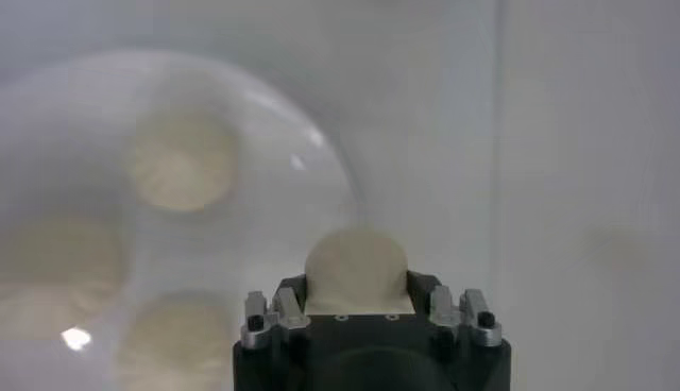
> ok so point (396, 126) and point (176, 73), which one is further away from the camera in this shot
Point (396, 126)
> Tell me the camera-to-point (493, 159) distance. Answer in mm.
431 mm
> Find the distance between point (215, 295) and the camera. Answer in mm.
285 mm
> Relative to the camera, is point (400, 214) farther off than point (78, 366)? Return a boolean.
True
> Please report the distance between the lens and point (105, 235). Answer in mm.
253 mm
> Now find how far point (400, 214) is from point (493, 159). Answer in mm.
153 mm
